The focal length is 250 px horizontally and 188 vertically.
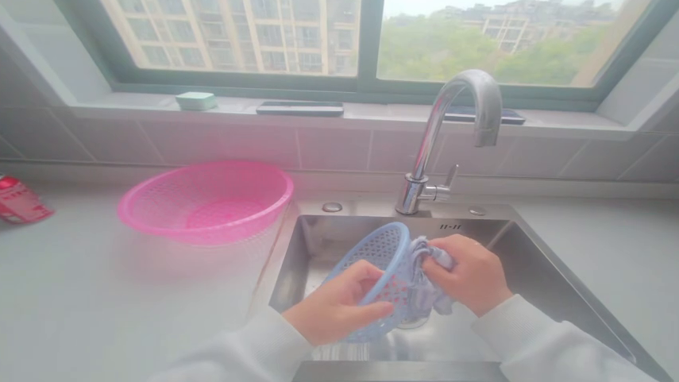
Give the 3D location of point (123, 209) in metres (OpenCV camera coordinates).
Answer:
(-0.331, 0.040, 0.414)

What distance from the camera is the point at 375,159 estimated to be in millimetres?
553

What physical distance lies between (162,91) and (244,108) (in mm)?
221

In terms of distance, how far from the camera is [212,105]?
520 mm

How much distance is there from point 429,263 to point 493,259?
0.075 meters

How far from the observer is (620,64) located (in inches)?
19.78

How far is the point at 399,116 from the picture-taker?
51.2 cm

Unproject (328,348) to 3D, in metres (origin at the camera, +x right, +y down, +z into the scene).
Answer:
(-0.016, 0.333, 0.386)

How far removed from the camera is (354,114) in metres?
0.518

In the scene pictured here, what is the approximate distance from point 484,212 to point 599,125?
0.324 metres

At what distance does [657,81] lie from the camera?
17.51 inches

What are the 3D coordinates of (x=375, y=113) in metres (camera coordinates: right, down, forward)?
(0.076, -0.212, 0.524)

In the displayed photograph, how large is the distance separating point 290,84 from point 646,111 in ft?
2.393

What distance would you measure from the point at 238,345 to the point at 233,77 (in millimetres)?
674

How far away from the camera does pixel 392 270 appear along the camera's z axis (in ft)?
0.916

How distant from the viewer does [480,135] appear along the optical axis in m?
0.243

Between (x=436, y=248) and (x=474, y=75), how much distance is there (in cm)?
25.4

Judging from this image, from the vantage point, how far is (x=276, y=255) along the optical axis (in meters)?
0.422
